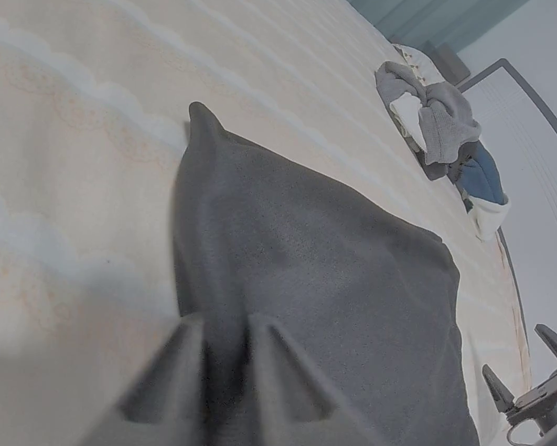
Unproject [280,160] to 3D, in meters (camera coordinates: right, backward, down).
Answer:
(0.001, -0.154, -0.035)

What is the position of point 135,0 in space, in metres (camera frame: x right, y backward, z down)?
(-0.094, -0.133, -0.154)

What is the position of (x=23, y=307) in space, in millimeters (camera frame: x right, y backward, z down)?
(-77, -62, 30)

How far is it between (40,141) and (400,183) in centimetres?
34.8

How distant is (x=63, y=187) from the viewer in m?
0.081

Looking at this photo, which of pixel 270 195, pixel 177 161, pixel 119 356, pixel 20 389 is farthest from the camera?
pixel 270 195

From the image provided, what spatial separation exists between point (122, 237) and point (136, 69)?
95mm

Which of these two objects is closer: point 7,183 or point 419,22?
point 7,183

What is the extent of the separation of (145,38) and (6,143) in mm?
108

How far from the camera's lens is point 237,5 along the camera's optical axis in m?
0.226

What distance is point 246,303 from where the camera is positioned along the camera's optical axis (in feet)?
0.370

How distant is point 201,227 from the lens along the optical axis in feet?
0.354

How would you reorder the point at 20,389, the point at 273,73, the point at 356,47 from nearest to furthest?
the point at 20,389 → the point at 273,73 → the point at 356,47

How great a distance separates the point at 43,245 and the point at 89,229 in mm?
18

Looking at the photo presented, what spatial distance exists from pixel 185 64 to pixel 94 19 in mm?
64

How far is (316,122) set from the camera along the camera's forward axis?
23.1cm

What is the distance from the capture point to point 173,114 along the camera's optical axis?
128mm

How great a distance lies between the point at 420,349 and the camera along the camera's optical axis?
203 mm

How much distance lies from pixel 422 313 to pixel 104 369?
0.761ft

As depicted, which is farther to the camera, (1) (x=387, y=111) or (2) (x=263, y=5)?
(1) (x=387, y=111)

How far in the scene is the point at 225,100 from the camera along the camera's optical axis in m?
0.160

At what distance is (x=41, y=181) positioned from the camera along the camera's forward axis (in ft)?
0.247

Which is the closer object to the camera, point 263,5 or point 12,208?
point 12,208
